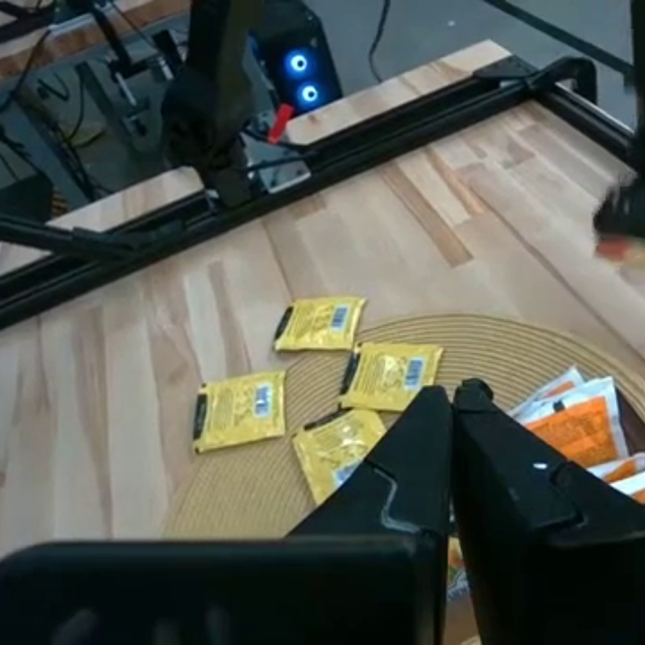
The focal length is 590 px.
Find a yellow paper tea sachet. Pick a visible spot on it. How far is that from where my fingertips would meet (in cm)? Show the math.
Where the fingertips would meet: pixel (458, 417), depth: about 10.9 cm
Yellow paper tea sachet: pixel (239, 414), depth: about 46.3 cm
Ahead = object depth - fingertip depth = 46.3 - 10.9 = 35.4 cm
Right of the fingertips: about -13.9 cm
Down from the fingertips: about 5.8 cm
Total distance = sqrt(ahead^2 + right^2 + down^2) = sqrt(35.4^2 + (-13.9)^2 + 5.8^2) = 38.5 cm
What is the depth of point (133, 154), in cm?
252.8
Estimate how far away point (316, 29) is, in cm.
203.7
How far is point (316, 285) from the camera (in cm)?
55.5
